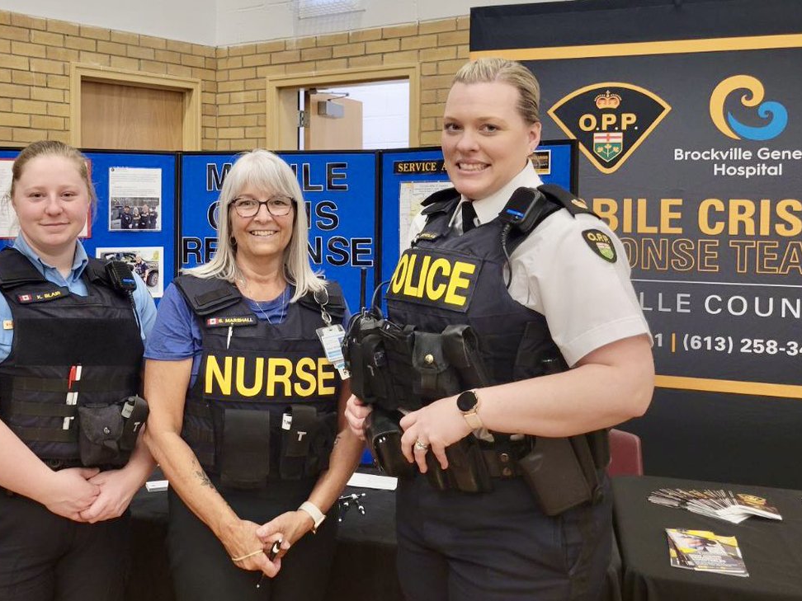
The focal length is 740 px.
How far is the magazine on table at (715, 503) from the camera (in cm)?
203.5
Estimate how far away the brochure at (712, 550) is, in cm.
174.6
